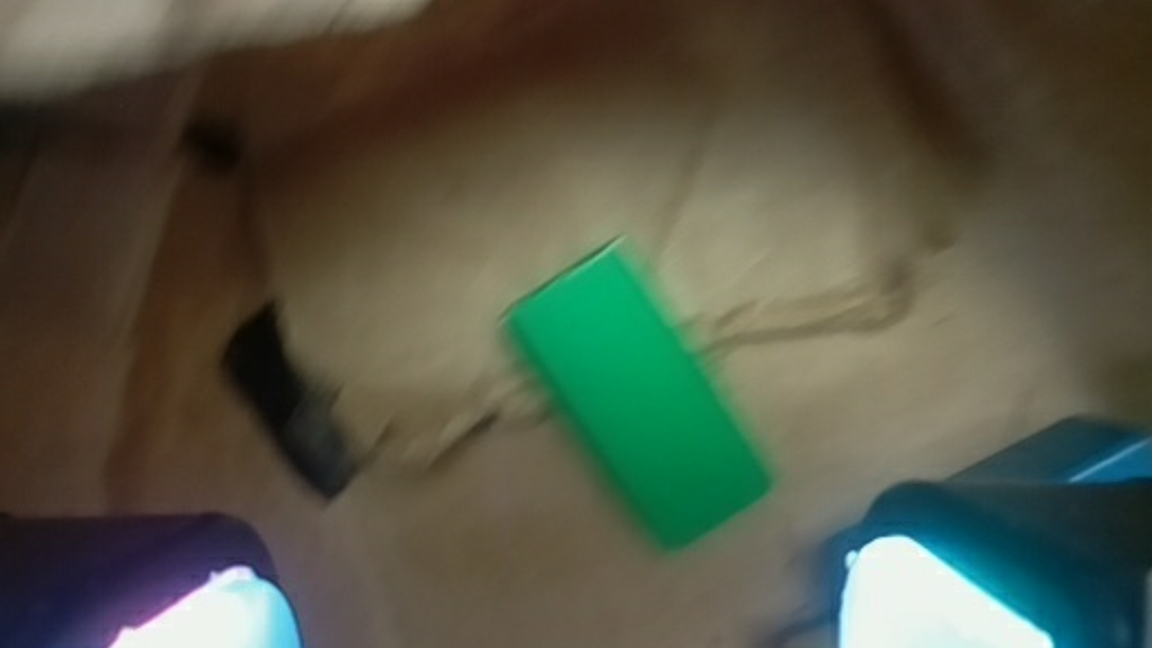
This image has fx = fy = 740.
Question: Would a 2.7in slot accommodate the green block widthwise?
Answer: yes

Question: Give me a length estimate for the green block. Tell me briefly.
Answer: Maybe 2.4in.

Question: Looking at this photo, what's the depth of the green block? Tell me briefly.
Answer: About 6.0in from the camera.

